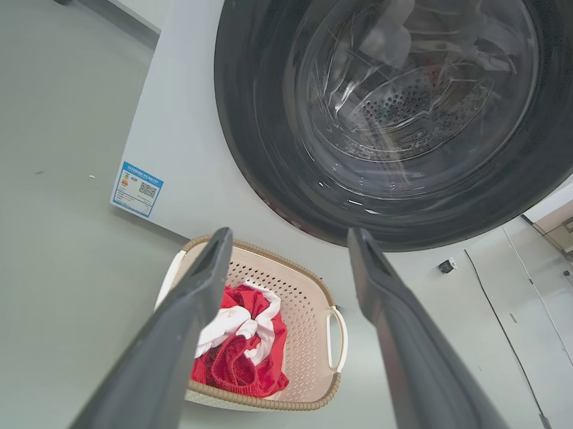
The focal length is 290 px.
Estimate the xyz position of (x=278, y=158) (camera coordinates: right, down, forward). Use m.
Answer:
(-0.011, -0.083, 0.428)

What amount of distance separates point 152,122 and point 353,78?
0.305 meters

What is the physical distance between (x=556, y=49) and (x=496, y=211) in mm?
225

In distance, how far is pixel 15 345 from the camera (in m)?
0.374

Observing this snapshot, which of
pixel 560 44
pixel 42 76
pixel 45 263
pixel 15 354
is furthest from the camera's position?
pixel 42 76

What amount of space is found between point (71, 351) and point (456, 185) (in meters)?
0.641

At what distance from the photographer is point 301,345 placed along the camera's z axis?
1.776 ft

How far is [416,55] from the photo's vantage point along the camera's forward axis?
0.376 meters

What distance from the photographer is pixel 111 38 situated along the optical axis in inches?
40.32

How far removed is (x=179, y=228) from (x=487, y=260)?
1.809 metres

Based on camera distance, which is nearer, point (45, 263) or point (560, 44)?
point (560, 44)

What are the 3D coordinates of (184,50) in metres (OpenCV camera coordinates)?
(-0.131, -0.212, 0.377)

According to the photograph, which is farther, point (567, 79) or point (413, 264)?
point (413, 264)

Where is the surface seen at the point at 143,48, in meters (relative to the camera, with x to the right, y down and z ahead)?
(-0.532, -0.622, 1.087)

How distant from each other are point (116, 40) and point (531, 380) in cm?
209.6

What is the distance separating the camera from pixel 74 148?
2.152 feet

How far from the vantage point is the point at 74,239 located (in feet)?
1.723

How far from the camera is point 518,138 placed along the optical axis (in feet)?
1.275

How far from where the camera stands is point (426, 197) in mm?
477

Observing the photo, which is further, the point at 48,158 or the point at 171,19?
the point at 48,158

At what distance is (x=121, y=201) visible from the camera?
56.8cm

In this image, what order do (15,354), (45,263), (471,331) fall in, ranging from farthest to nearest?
(471,331), (45,263), (15,354)

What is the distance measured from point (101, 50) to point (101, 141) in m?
0.454
